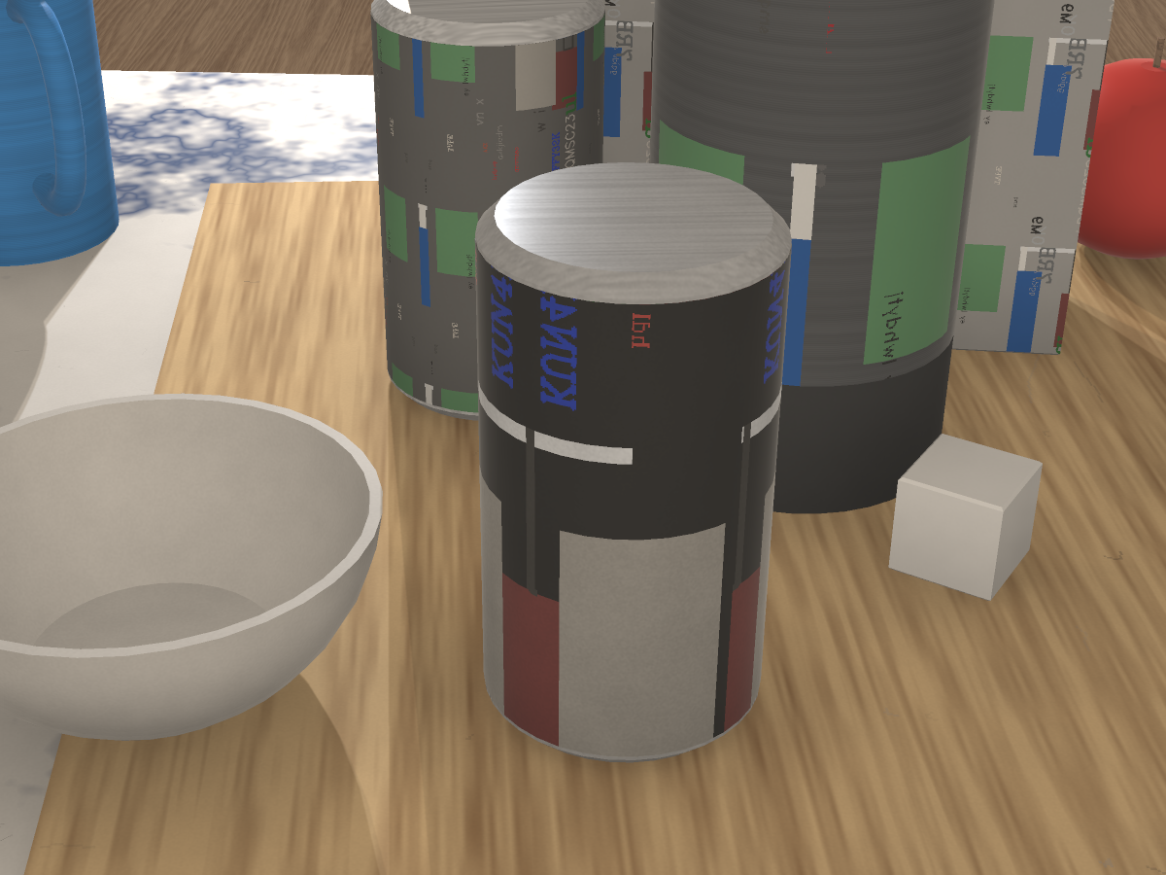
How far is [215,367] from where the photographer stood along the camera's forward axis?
0.589 meters

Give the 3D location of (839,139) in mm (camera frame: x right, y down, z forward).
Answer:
(63, -74, 463)

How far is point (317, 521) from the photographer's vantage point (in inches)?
18.36

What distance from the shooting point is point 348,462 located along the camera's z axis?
0.455 m

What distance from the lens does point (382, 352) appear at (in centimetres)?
60.0

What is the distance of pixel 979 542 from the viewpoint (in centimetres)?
47.5

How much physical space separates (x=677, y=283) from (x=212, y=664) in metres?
0.126

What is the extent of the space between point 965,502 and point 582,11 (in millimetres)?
170

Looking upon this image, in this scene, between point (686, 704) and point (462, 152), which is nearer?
point (686, 704)

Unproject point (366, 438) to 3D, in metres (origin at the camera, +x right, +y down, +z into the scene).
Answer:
(-0.064, 0.000, 0.551)

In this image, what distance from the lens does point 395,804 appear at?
411 mm

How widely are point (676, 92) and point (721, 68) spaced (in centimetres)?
1.9

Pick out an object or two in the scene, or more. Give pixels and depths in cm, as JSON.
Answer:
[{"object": "block", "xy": [964, 515], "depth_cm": 47.4}, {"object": "bowl", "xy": [173, 559], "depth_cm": 47.9}]

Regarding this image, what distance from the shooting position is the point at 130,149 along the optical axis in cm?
75.8

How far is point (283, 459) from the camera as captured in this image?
47.4 centimetres

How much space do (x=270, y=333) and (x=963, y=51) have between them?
252 mm

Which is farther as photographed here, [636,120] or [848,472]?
[636,120]

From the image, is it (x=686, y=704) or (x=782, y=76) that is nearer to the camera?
(x=686, y=704)
